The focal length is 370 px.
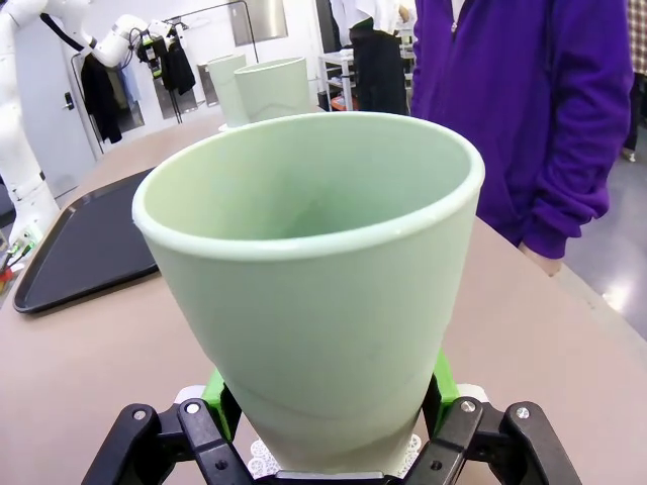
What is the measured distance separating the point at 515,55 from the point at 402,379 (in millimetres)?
501

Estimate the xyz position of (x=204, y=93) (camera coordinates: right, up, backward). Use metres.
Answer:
(-1.322, 1.682, -3.509)

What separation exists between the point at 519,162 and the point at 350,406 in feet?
1.668

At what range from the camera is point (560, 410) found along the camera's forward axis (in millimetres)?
173

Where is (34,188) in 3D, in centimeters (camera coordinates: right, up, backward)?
(-71.7, 15.4, -68.1)

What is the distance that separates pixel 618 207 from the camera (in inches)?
73.56

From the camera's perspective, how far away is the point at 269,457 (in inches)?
7.30

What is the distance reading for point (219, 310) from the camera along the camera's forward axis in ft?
0.202

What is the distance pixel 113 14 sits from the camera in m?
2.803

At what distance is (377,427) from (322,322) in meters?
0.049

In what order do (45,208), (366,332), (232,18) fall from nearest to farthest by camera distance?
(366,332) → (45,208) → (232,18)

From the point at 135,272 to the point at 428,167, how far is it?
34.3 cm

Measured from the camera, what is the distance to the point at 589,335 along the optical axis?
8.25 inches

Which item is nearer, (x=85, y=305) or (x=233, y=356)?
(x=233, y=356)

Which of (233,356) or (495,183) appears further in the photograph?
(495,183)

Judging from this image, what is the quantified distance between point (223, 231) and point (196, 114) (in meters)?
3.989

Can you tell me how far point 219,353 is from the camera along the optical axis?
7.4 centimetres

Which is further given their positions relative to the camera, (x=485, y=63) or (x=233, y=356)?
(x=485, y=63)

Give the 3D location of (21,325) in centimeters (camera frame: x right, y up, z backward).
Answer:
(-36.0, -8.7, -31.6)

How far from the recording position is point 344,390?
7.5cm

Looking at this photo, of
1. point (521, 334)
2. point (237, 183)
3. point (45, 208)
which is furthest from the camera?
point (45, 208)

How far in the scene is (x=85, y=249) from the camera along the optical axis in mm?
427

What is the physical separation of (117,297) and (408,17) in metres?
2.416
